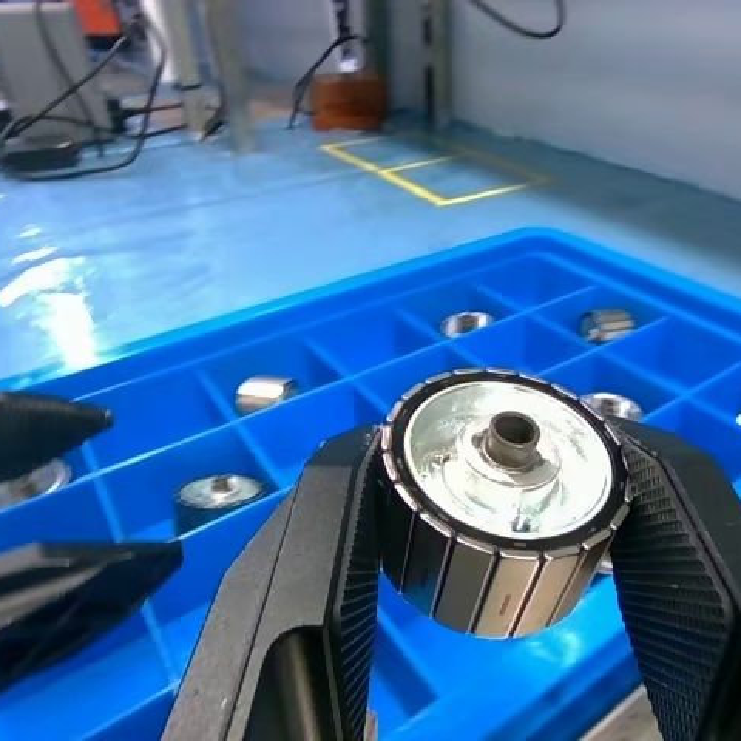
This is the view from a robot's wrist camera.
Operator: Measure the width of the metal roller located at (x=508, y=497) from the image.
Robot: About 3.3 centimeters.
